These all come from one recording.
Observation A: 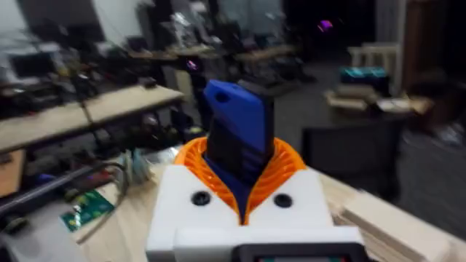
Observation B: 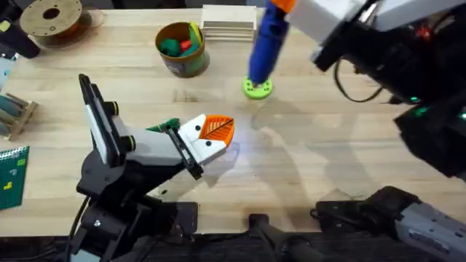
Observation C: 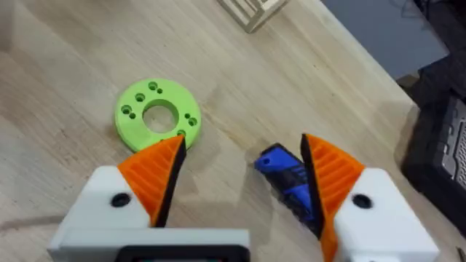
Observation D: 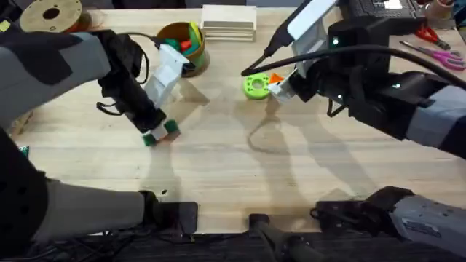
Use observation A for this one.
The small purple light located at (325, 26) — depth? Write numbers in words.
five hundred seventy-six centimetres

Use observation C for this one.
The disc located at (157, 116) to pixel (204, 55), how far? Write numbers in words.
ten centimetres

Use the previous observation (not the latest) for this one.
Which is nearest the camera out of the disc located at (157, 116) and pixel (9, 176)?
pixel (9, 176)

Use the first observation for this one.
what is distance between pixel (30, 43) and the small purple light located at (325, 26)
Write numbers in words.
five hundred fifty-four centimetres

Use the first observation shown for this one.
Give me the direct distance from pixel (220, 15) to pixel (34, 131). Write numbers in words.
four hundred six centimetres

